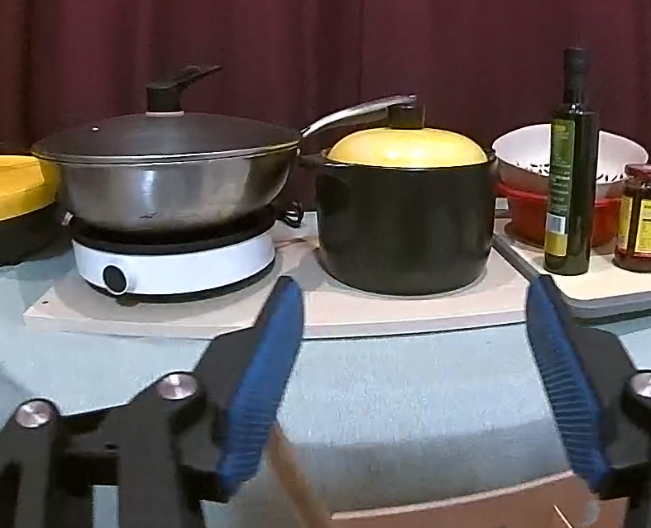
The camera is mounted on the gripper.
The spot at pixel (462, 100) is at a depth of 85.7 centimeters.
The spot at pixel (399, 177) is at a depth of 51.7 centimeters.
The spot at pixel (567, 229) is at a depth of 54.0 centimeters.
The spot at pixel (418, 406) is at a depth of 43.6 centimeters.
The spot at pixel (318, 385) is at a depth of 45.8 centimeters.
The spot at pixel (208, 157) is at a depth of 46.6 centimeters.
